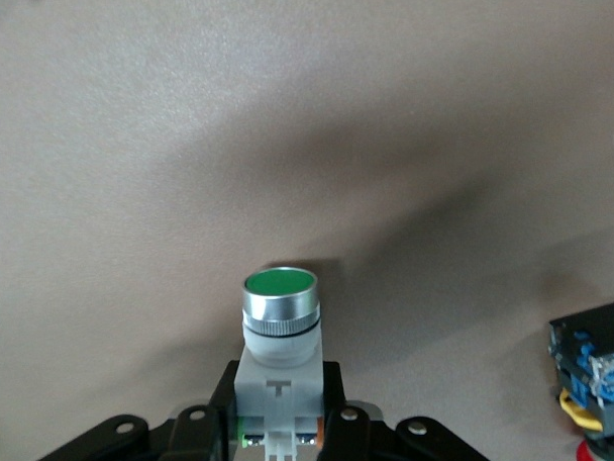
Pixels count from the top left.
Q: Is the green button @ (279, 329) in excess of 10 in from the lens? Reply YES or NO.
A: NO
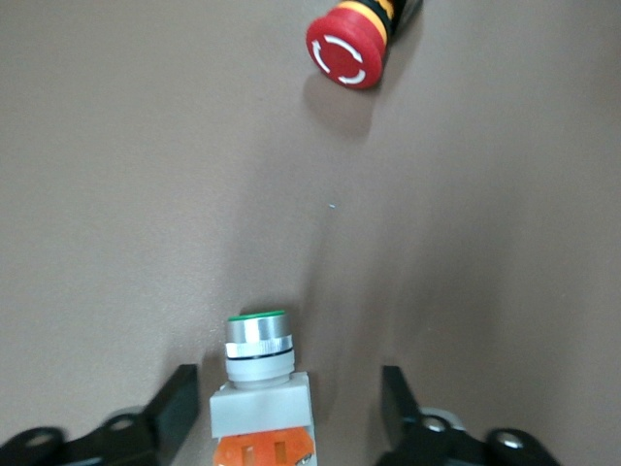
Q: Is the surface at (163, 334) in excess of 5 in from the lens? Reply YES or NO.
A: YES
